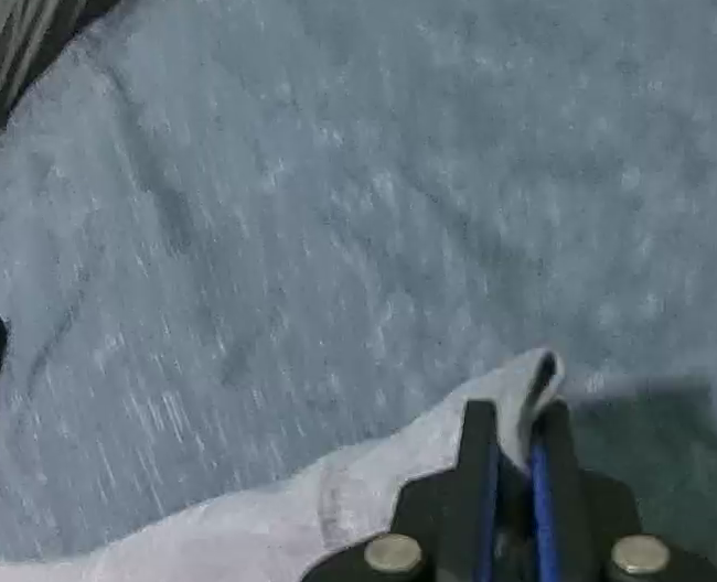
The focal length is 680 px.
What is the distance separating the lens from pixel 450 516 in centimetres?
9.1

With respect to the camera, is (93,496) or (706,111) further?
(93,496)

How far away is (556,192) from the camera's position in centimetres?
21.8

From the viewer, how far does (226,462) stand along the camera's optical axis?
245 mm

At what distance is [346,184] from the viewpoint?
286 millimetres

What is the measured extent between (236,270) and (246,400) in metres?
0.069

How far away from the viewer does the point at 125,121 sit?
493mm

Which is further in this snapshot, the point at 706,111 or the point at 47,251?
the point at 47,251

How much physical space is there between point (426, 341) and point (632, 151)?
0.303 feet

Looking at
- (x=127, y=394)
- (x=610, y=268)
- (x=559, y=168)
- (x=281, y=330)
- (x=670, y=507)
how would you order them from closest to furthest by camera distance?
(x=670, y=507) < (x=610, y=268) < (x=559, y=168) < (x=281, y=330) < (x=127, y=394)

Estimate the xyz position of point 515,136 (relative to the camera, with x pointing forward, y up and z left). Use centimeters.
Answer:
(24.2, 5.7, -5.7)

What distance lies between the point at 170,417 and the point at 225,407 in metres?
0.034

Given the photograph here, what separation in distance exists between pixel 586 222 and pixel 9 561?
13.00 inches

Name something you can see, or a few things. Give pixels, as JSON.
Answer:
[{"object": "sleeve cuff", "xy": [526, 387]}]

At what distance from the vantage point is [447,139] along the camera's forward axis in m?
0.264

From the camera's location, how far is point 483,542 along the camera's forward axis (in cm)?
8.5

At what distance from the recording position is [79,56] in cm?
66.9

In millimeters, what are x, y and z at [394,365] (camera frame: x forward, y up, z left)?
(221, -24, -11)
